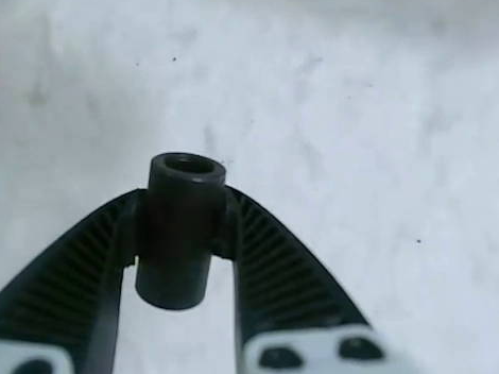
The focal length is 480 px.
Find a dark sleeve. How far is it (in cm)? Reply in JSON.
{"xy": [177, 267], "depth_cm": 12.0}
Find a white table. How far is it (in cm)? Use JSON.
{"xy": [353, 96], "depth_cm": 17.3}
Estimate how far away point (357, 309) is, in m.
0.088
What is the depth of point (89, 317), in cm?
8.7
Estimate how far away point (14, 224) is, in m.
0.169
